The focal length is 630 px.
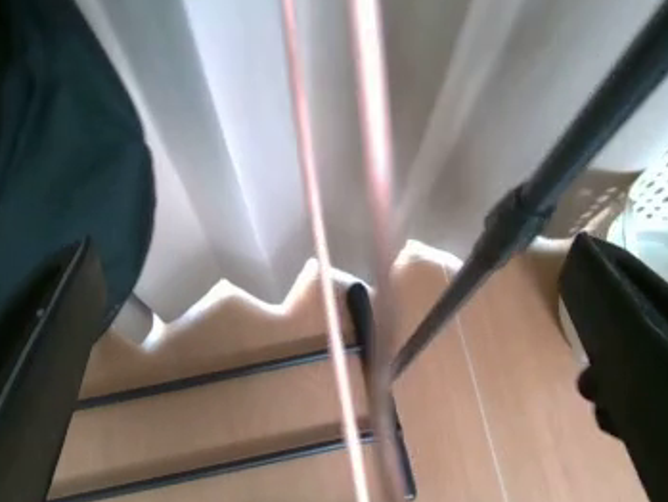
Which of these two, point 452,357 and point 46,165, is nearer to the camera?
point 46,165

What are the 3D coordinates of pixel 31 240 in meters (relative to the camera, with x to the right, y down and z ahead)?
(-0.194, -0.007, 0.388)

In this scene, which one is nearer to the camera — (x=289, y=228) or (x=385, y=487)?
(x=289, y=228)

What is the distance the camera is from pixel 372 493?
108.0 cm

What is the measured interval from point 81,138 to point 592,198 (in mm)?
893

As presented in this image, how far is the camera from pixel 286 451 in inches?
43.16

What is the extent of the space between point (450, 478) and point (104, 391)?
64.8cm

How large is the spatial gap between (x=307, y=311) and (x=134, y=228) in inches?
30.74

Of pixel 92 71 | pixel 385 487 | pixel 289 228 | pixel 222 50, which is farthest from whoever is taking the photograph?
pixel 385 487

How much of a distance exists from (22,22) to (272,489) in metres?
0.92

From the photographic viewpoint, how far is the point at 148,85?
1.636 ft

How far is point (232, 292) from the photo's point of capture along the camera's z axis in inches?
47.38

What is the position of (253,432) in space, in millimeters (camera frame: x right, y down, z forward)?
(-147, 326, 1106)

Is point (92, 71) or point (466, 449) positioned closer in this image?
point (92, 71)

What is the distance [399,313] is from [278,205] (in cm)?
48.0

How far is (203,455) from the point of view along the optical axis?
108.6 cm

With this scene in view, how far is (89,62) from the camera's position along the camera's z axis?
1.171ft

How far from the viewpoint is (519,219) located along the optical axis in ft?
1.26

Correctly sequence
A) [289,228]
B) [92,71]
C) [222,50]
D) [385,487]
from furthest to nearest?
1. [385,487]
2. [289,228]
3. [222,50]
4. [92,71]

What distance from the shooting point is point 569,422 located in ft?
3.76

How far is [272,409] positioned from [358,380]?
0.17 m

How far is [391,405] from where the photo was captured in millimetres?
1137

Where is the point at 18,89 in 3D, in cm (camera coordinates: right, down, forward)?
(-18.2, -9.3, 35.0)
